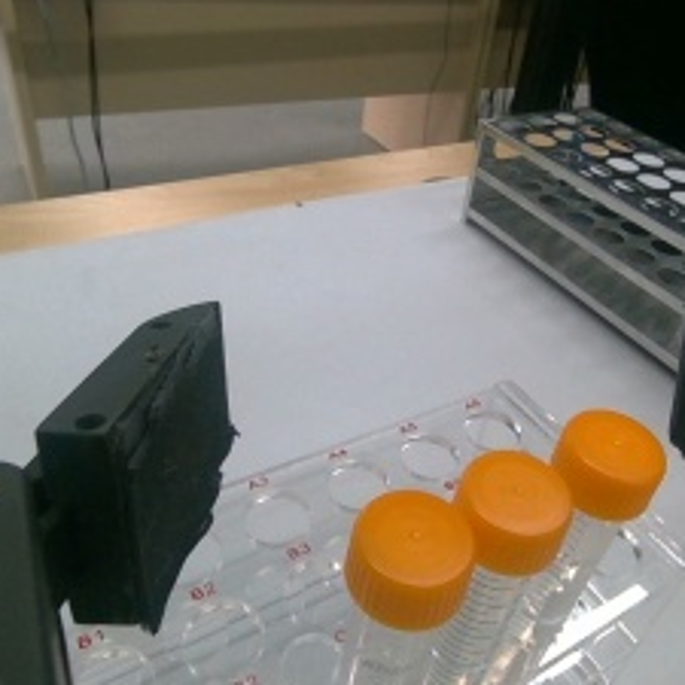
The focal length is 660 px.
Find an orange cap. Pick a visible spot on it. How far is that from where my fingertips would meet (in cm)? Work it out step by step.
Where the fingertips would meet: at (442, 346), depth: about 11.2 cm
Orange cap: at (409, 564), depth: about 10.4 cm
Forward = object depth - fingertip depth = 10.4 - 11.2 = -0.8 cm
Right of the fingertips: about -0.6 cm
Down from the fingertips: about 3.4 cm
Distance = sqrt(forward^2 + right^2 + down^2) = sqrt((-0.8)^2 + (-0.6)^2 + 3.4^2) = 3.5 cm
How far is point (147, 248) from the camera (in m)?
0.40
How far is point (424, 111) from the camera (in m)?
2.08
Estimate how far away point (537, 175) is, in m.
0.41
